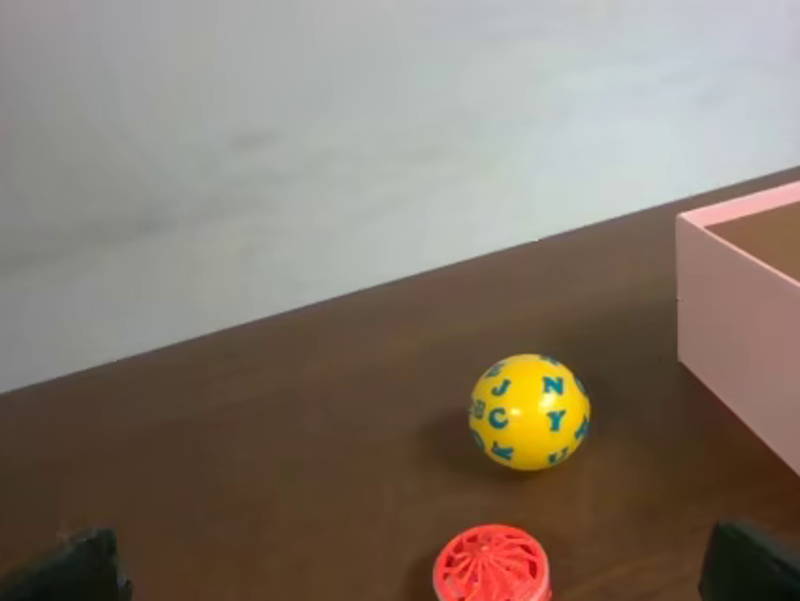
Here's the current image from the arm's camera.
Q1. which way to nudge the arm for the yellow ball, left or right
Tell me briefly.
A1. Easy: right.

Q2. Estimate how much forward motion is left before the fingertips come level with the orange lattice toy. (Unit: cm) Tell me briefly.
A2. 13.0 centimetres.

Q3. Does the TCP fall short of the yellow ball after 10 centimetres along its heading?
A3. yes

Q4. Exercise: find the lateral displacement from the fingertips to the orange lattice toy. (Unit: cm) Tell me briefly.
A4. It's 3.1 centimetres right.

